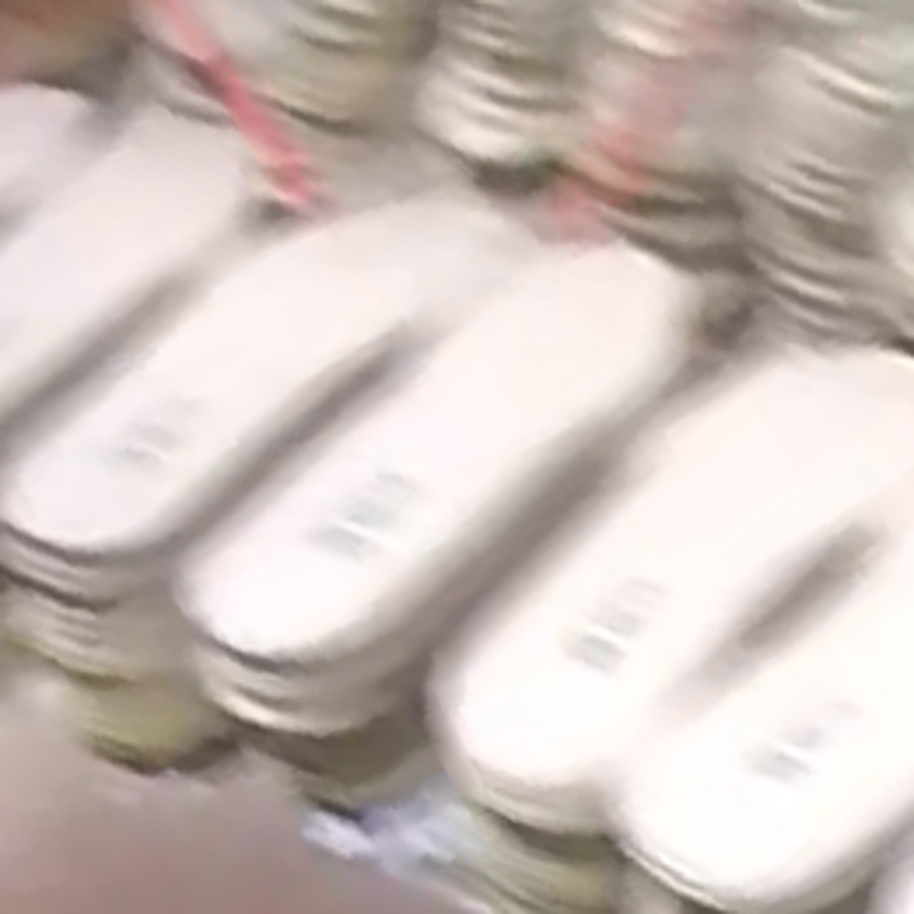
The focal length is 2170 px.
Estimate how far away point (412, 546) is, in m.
0.727
